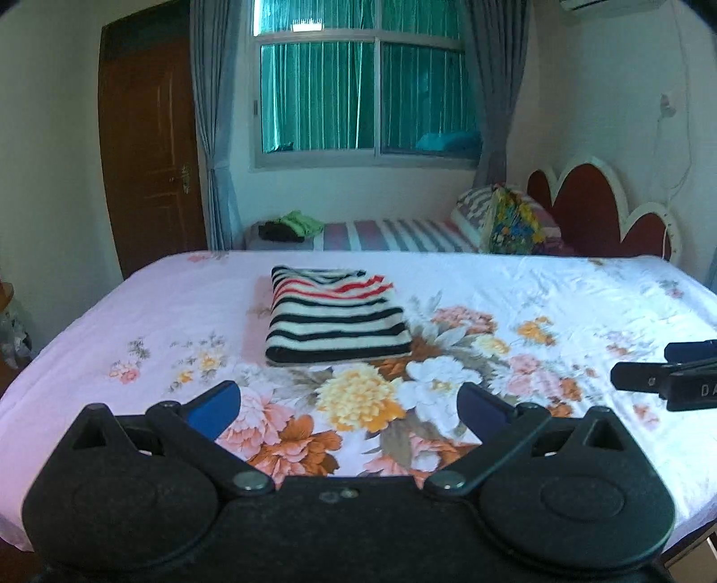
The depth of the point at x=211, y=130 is 1.60m.
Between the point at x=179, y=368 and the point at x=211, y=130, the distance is 1.77m.
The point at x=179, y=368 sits 0.35m from the camera.
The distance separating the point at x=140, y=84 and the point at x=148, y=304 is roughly 1.92m.
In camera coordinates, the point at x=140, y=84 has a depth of 1.39m.
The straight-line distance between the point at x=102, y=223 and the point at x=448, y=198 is 2.40m.
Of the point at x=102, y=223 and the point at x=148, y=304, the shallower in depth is the point at x=148, y=304.
